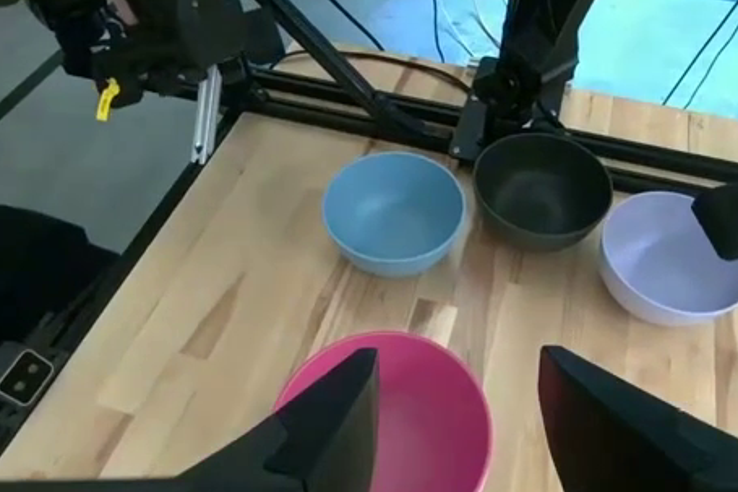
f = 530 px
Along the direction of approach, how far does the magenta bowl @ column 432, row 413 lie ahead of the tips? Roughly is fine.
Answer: 23 cm
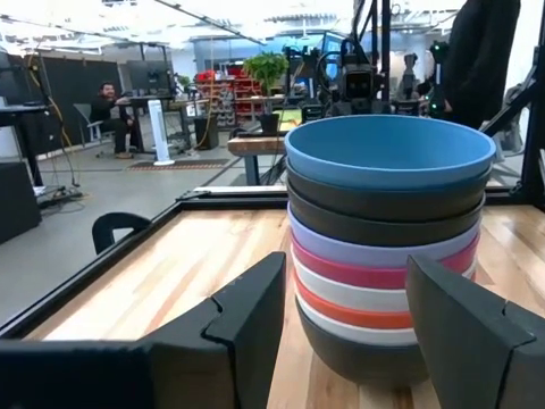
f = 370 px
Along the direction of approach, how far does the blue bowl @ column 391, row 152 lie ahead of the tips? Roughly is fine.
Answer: 24 cm
